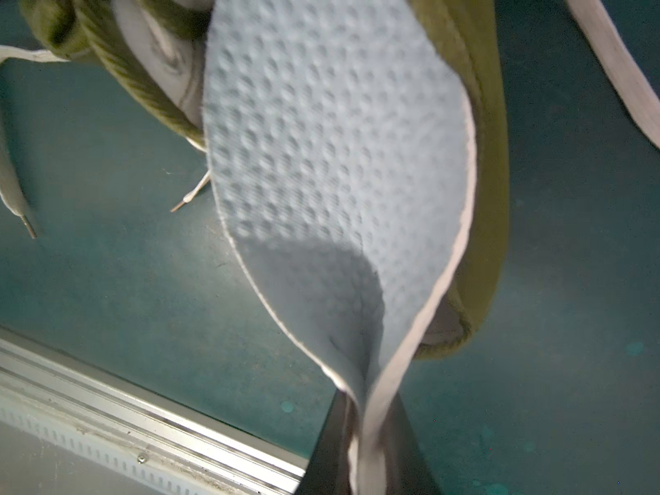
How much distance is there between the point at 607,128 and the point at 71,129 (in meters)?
0.34

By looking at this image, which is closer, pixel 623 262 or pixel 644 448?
pixel 623 262

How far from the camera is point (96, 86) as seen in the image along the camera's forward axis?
19.9 cm

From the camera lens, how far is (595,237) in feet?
0.47

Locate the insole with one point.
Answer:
(334, 151)

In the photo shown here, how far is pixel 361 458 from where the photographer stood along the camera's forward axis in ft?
0.24

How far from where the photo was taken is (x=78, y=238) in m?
0.25

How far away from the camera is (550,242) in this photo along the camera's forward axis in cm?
15.0

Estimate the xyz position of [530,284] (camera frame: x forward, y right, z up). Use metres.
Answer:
(0.161, 0.125, -0.021)

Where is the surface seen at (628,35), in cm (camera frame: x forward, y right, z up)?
(11.4, 13.9, 9.2)

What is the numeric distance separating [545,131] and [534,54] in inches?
1.39

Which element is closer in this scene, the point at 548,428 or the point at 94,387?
the point at 548,428

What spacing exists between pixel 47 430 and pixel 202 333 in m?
0.28

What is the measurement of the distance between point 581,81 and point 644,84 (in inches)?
1.09

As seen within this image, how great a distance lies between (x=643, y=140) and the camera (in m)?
0.12

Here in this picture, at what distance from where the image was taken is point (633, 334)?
0.15m

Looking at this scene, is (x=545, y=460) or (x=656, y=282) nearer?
(x=656, y=282)

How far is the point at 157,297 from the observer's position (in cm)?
24.9
